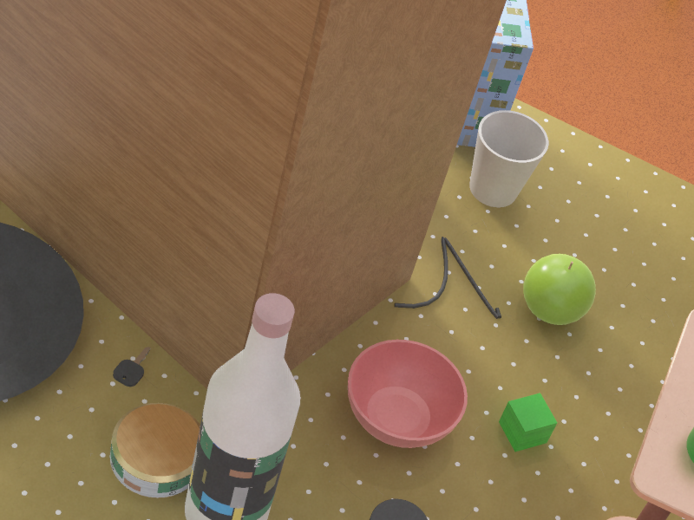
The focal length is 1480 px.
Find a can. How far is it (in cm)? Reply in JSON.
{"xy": [154, 450], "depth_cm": 132.3}
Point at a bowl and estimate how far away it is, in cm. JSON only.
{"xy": [406, 393], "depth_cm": 145.3}
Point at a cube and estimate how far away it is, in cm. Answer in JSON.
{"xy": [527, 422], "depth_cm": 141.7}
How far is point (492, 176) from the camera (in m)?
1.602
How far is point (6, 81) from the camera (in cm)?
138.7
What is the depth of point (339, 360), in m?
1.469
